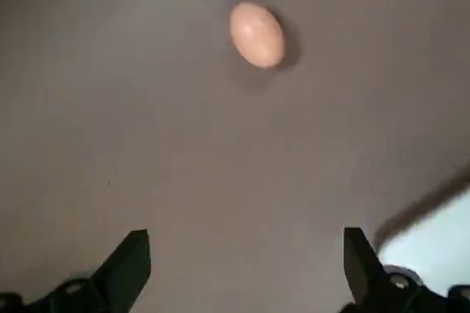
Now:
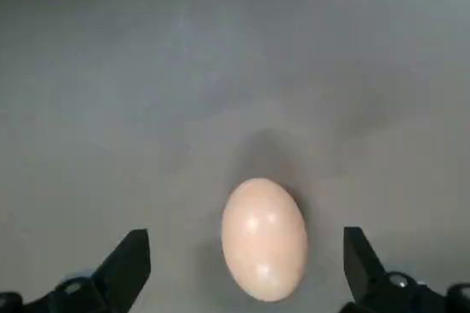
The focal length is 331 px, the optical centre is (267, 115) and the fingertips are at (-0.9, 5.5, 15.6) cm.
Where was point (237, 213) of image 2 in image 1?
[239, 27]
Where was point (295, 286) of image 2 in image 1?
[282, 57]
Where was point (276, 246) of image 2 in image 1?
[266, 39]
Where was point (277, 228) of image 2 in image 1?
[265, 30]
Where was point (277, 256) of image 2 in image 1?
[268, 44]
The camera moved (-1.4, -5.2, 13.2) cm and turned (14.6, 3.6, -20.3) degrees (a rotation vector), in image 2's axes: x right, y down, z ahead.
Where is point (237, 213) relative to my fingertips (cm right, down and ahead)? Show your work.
Same point in image 1: (239, 27)
Lens distortion: small
With the camera's turn undone = (239, 27) rotated by (-14.6, -3.6, 20.3) degrees = (236, 104)
Shift in y = 104 − 213 = -109 px
Pixels from centre = 104 − 115 = -11 px
Depth = (focal length × move down − pixels from centre × move ahead) ÷ shift = (331 × (-5.2) − (-11) × 13.2) ÷ (-109) = (-1721.2 − (-145.2)) ÷ (-109) = -1576 ÷ (-109) = 14.5 cm
Right of the camera = (x − centre x) × depth ÷ focal length = (237 − 267) × 14.5 ÷ 331 = -1.3 cm
Down from the camera = (y − centre y) × depth ÷ focal length = (213 − 115) × 14.5 ÷ 331 = 4.3 cm
From the fingertips = (right, down, depth) − fingertips = (-1.3, 4.3, 14.5) − (-0.9, 5.5, 15.6) = (-0.4, -1.2, -1.1) cm
Between the fingers? maybe
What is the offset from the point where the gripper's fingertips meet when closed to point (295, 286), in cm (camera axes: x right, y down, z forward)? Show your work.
Same point in image 1: (282, 57)
Lens distortion: small
With the camera's turn undone = (282, 57) rotated by (-14.6, -3.6, 20.3) degrees = (266, 145)
Shift in y = 145 − 286 = -141 px
Pixels from centre = 145 − 115 = 30 px
Depth = (focal length × move down − pixels from centre × move ahead) ÷ shift = (331 × (-5.2) − 30 × 13.2) ÷ (-141) = (-1721.2 − 396) ÷ (-141) = -2117.2 ÷ (-141) = 15.0 cm
Right of the camera = (x − centre x) × depth ÷ focal length = (295 − 267) × 15.0 ÷ 331 = 1.3 cm
Down from the camera = (y − centre y) × depth ÷ focal length = (286 − 115) × 15.0 ÷ 331 = 7.7 cm
From the fingertips = (right, down, depth) − fingertips = (1.3, 7.7, 15.0) − (-0.9, 5.5, 15.6) = (2.2, 2.2, -0.6) cm
Between the fingers? no
